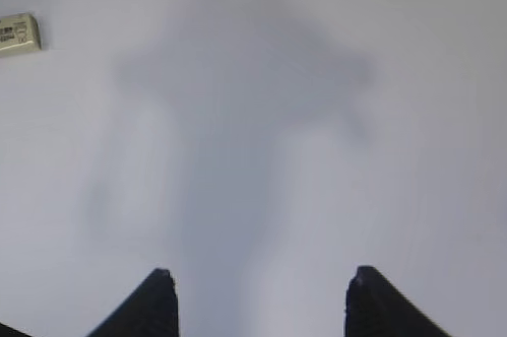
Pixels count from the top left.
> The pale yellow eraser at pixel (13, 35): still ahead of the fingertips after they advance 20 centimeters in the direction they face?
yes
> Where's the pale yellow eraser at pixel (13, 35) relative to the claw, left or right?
left
